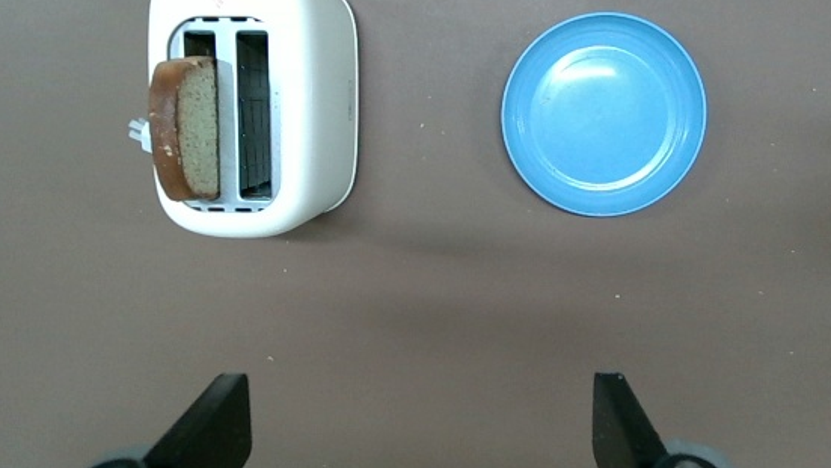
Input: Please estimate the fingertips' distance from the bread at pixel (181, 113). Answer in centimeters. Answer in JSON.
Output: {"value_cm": 31.0}
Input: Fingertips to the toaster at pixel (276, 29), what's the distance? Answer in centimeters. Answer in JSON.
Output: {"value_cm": 34.5}
